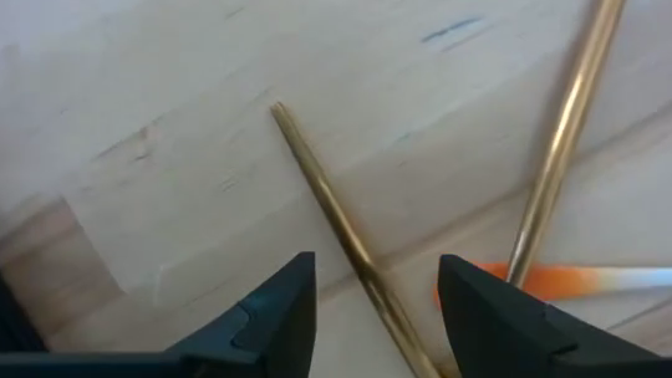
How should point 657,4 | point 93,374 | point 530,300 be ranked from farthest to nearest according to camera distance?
point 657,4 > point 530,300 > point 93,374

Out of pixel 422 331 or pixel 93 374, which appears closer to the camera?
pixel 93 374

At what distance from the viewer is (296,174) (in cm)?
12.8

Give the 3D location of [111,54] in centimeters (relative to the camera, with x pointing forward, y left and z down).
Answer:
(12.7, 7.0, -4.2)

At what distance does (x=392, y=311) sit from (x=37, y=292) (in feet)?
0.397

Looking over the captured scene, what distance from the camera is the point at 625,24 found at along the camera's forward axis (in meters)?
0.119

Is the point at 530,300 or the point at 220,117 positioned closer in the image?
the point at 530,300

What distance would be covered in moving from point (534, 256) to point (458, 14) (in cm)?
7.9

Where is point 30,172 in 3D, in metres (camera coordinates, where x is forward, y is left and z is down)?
(0.133, 0.101, -0.005)

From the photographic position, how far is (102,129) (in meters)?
0.130

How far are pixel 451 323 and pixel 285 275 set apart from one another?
41mm

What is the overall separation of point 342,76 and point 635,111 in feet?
0.295

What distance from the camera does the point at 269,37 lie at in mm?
124

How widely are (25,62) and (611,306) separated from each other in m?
0.204

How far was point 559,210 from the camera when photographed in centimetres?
12.6

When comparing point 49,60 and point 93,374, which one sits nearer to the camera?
point 93,374

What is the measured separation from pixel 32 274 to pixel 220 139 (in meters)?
0.081

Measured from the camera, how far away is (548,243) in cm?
12.7

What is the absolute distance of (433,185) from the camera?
127mm

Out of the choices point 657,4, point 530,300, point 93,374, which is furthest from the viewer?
point 657,4

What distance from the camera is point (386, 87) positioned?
124 mm

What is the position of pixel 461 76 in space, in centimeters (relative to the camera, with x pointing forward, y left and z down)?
(12.3, -3.8, -3.4)

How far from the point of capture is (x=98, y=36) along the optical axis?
127 millimetres
